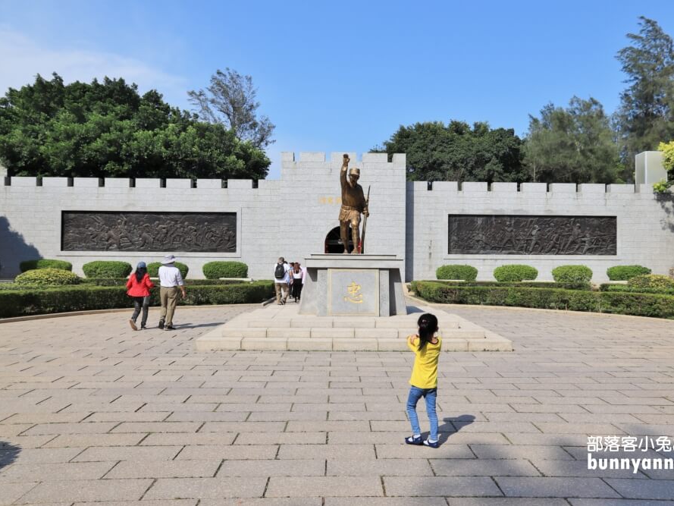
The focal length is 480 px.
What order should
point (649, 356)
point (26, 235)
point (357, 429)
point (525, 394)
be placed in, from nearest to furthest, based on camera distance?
point (357, 429) < point (525, 394) < point (649, 356) < point (26, 235)

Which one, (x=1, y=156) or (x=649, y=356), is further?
(x=1, y=156)

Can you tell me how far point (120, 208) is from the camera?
935 inches

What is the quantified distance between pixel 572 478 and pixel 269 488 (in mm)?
1951

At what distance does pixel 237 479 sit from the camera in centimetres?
308

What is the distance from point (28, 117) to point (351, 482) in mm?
35132

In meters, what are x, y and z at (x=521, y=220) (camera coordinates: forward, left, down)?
(23.49, -9.18, -1.62)

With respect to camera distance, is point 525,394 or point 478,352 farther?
point 478,352

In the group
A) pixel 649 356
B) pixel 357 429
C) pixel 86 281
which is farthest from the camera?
pixel 86 281

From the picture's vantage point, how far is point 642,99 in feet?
119

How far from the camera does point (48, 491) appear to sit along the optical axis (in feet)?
9.71

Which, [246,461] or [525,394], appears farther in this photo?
[525,394]

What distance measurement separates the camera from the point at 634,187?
77.4 ft

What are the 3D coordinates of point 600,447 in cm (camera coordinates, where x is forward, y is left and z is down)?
(358, -202, 148)

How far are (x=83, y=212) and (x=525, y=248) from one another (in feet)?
71.3

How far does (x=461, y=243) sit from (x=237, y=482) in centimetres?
2179

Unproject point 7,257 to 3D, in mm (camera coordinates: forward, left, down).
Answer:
(23565, 15829, 220)

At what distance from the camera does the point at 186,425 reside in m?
4.14

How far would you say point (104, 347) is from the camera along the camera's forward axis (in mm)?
7905

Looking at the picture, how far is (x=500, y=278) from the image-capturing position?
2195 centimetres

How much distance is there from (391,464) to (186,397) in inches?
101

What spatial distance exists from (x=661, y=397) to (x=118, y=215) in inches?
935

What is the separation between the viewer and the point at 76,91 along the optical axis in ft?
110
